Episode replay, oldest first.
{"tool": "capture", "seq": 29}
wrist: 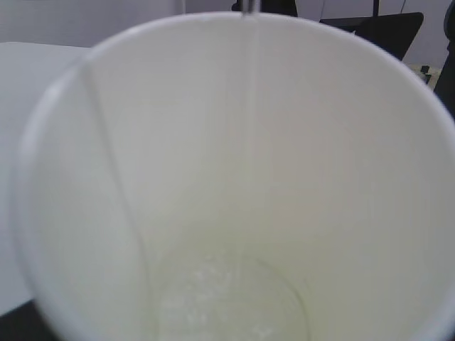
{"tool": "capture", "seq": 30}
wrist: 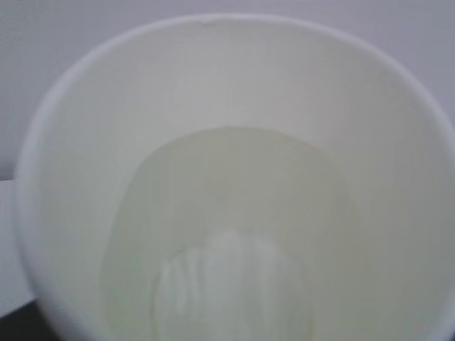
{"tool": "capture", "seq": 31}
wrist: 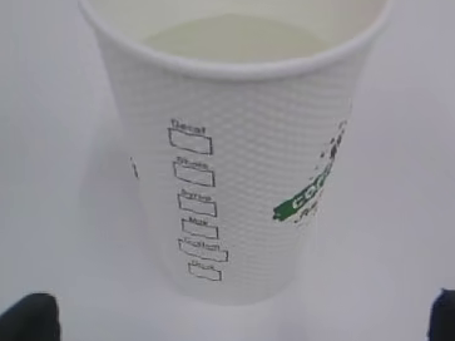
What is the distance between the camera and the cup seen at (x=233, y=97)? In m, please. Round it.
The depth of the cup seen at (x=233, y=97) is 0.14 meters.
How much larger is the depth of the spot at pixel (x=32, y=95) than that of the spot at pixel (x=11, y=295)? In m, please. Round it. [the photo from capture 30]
Depth-wise, the spot at pixel (x=32, y=95) exceeds the spot at pixel (x=11, y=295) by 0.06 meters.
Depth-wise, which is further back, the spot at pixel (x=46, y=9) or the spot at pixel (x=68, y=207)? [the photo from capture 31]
Between the spot at pixel (x=46, y=9) and the spot at pixel (x=68, y=207), the one lying at greater depth is the spot at pixel (x=46, y=9).
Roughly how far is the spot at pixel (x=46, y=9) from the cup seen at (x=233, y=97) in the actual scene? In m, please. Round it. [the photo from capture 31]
distance from the spot at pixel (x=46, y=9) to the cup seen at (x=233, y=97) is roughly 0.26 meters
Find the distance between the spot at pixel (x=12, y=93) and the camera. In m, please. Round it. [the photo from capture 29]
The distance between the camera and the spot at pixel (x=12, y=93) comes out to 0.49 meters.
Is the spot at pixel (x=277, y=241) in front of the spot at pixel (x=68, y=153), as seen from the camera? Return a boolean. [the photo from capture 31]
True
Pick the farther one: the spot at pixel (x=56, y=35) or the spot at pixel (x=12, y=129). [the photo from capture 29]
Of the spot at pixel (x=56, y=35) and the spot at pixel (x=12, y=129), the camera is farther from the spot at pixel (x=56, y=35).
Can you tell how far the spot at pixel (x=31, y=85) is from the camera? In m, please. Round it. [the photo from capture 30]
Relative to the camera, the spot at pixel (x=31, y=85) sits at a depth of 0.31 meters.
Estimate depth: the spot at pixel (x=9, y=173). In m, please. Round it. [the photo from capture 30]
The range from the camera to the spot at pixel (x=9, y=173) is 0.37 meters.
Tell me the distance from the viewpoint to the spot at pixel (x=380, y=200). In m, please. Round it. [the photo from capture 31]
Measured from the camera, the spot at pixel (x=380, y=200) is 0.26 meters away.
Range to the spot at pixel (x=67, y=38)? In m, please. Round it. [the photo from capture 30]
The spot at pixel (x=67, y=38) sits 0.29 meters from the camera.
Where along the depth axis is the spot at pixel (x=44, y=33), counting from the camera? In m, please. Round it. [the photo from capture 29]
The photo places the spot at pixel (x=44, y=33) at a depth of 0.75 meters.
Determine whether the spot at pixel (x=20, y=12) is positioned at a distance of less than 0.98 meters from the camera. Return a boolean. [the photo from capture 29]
True
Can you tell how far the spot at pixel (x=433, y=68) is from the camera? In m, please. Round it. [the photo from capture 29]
The z-distance from the camera to the spot at pixel (x=433, y=68) is 2.10 meters.
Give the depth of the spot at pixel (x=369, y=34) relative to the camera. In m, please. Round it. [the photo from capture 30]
Measured from the camera, the spot at pixel (x=369, y=34) is 0.32 meters away.
